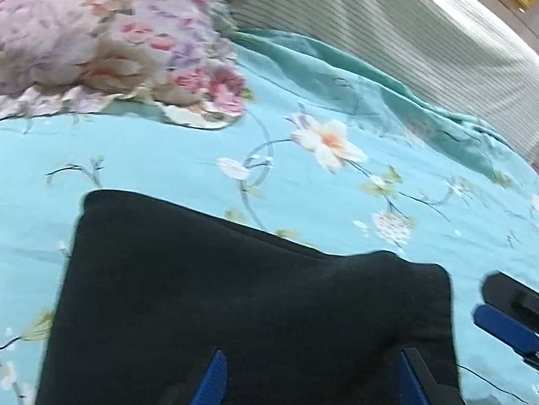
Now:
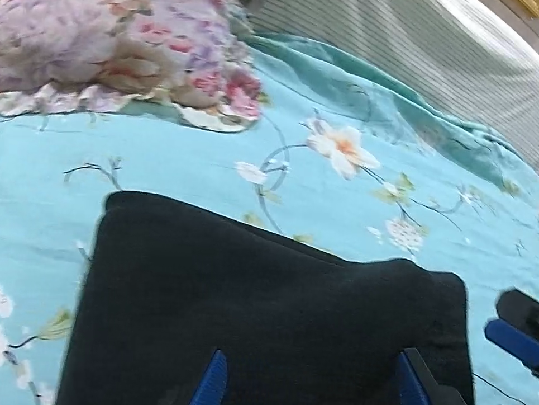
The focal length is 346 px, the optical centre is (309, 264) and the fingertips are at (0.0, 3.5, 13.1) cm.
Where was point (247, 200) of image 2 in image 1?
[229, 196]
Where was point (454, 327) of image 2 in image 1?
[438, 319]
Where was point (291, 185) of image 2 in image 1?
[275, 180]
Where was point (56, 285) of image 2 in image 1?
[39, 286]
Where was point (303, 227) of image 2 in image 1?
[287, 223]
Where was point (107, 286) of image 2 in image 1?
[90, 285]
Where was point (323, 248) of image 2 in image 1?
[306, 242]
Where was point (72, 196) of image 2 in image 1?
[55, 197]
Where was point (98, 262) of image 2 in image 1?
[78, 261]
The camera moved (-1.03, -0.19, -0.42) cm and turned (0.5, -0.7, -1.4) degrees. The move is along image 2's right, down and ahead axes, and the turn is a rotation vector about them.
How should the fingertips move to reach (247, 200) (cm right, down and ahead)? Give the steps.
In image 1: (229, 196)
Lens distortion: small
Corrected for the turn = (229, 196) rotated by (-0.5, 0.7, 1.4) degrees = (235, 197)
Disparity in x = 235 - 247 = -12 px
Pixels from centre = 235 - 309 = -74 px
Depth = (focal length × move right - pixels from centre × move ahead) / disparity = (346 × (-1.03) - (-74) × (-0.42)) / (-12) = (-356.38 - 31.08) / (-12) = -387.46 / (-12) = 32.3 cm
Right of the camera ≈ -6.0 cm
Down from the camera ≈ -6.1 cm
Offset = (right, down, depth) - fingertips = (-6.0, -6.1, 32.3) - (0.0, 3.5, 13.1) = (-6.0, -9.6, 19.2) cm
Between the fingers? no
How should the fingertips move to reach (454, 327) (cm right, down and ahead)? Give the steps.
In image 1: (438, 319)
Lens distortion: too large to triangulate
Depth by eye ≈ 20.0 cm
Right of the camera ≈ 9.0 cm
Down from the camera ≈ 3.9 cm
Offset = (right, down, depth) - fingertips = (9.0, 3.9, 20.0) - (0.0, 3.5, 13.1) = (9.0, 0.4, 6.9) cm
Between the fingers? no
